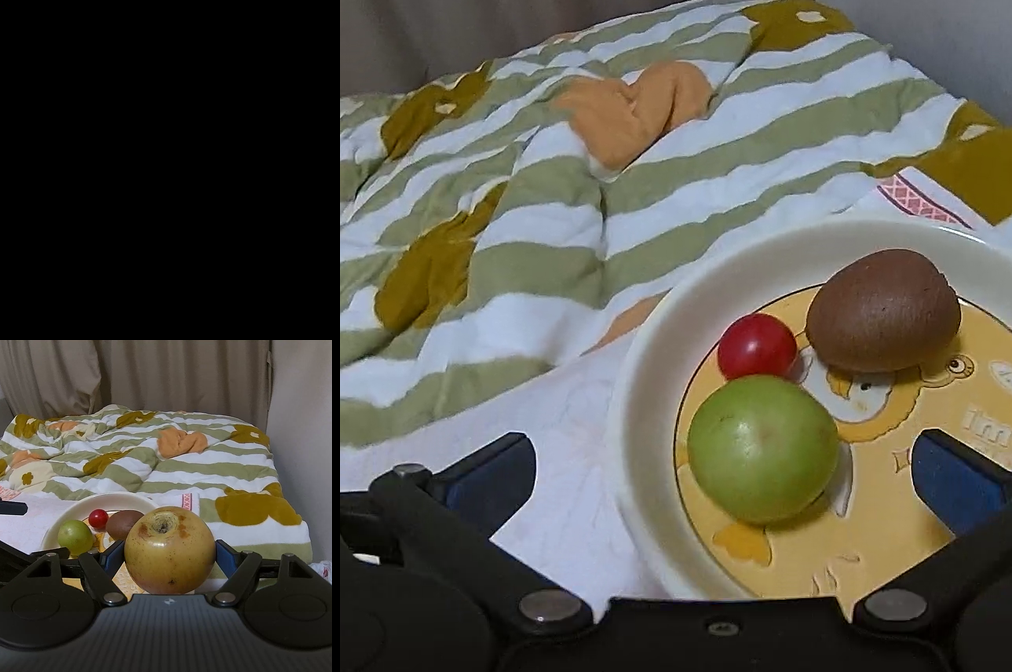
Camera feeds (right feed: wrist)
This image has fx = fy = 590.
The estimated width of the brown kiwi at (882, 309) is 0.06 meters.
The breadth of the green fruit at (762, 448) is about 0.05 meters.
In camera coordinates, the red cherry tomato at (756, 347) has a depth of 0.23 meters.
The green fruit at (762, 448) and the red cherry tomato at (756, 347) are 0.06 meters apart.
